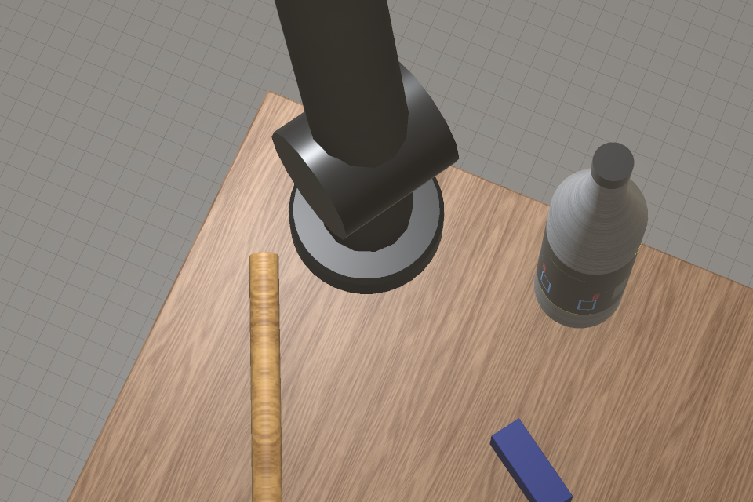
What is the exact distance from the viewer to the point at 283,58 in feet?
8.897

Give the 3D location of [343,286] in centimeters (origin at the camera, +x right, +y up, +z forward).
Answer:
(-2.8, -3.0, 189.3)

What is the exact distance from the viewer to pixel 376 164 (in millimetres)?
1705

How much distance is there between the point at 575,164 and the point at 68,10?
642 millimetres

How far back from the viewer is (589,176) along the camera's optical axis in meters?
1.651

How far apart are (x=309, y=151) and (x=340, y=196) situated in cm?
4.1

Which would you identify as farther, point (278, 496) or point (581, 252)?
point (278, 496)

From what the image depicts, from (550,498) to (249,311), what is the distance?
11.67 inches

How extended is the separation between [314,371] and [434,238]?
15.0 cm

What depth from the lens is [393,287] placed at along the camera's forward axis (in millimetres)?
1898

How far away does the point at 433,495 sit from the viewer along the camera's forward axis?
185.2 cm

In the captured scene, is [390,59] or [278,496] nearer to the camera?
[390,59]

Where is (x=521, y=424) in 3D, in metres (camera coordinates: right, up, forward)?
(0.118, -0.142, 1.840)

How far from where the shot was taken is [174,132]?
2.682m

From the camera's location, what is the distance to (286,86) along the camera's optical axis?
270.0 cm

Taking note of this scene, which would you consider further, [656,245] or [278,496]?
[656,245]

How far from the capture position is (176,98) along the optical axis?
2.696 metres

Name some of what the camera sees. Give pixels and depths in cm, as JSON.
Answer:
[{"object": "bottle", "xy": [591, 240], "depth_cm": 170.4}]
